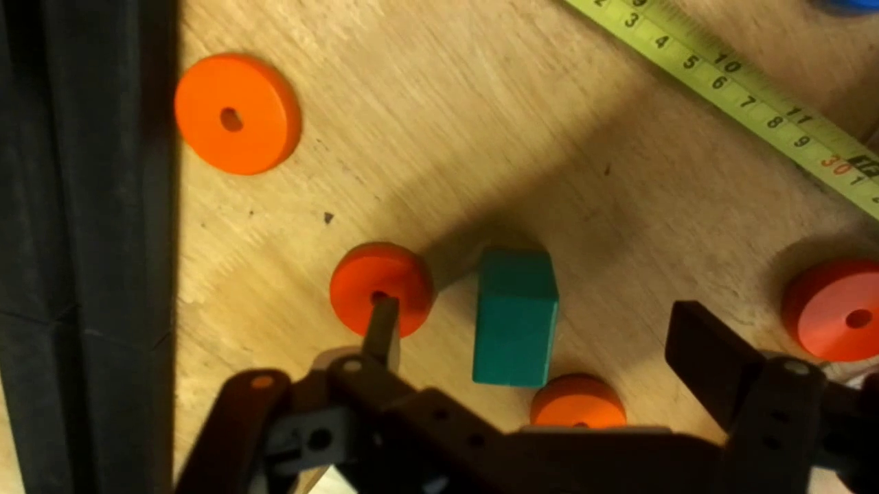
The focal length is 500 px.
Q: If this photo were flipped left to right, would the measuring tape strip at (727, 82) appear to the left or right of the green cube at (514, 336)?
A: left
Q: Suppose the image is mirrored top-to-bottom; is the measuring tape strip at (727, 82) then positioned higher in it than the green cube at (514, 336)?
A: no
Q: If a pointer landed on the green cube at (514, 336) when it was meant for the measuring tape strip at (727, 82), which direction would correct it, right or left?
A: right
